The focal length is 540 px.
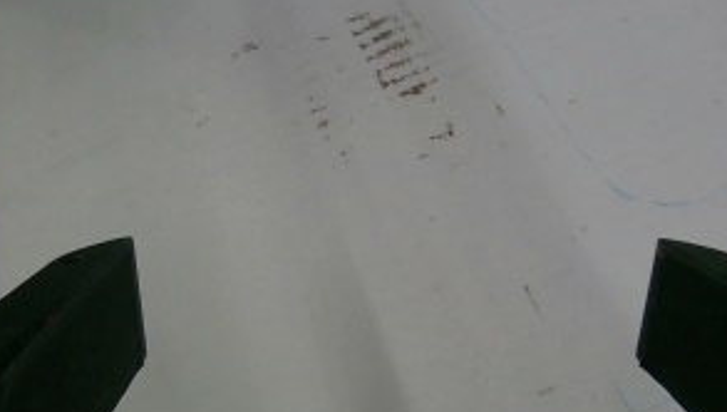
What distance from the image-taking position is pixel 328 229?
0.866 ft

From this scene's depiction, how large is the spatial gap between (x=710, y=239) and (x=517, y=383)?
0.12m

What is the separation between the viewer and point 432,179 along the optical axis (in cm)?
27.6

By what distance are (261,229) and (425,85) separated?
0.12 m

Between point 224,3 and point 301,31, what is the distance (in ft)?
0.19

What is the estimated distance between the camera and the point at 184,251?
261mm

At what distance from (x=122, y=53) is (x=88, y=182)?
9.2 centimetres

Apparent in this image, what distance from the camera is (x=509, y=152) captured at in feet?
0.93

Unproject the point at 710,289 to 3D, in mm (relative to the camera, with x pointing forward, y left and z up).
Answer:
(79, -50, -12)

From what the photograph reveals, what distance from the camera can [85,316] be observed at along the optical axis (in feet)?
0.24

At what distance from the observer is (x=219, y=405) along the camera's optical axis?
22.5 cm

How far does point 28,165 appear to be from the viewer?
0.949 feet

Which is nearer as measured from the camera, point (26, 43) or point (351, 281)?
point (351, 281)

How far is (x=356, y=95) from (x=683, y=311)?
0.24 metres

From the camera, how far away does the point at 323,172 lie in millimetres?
280

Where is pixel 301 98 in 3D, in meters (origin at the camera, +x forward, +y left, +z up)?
(0.304, 0.035, 0.060)

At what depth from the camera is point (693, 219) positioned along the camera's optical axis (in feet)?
0.85

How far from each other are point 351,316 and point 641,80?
20.5 cm

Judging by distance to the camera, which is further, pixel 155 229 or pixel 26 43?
pixel 26 43

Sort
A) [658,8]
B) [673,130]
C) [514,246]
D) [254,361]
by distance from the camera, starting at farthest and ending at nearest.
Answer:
[658,8] > [673,130] > [514,246] > [254,361]

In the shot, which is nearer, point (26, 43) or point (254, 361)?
point (254, 361)

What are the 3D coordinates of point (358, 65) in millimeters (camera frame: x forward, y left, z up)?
(314, 3, 80)

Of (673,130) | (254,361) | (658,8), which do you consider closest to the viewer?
(254,361)
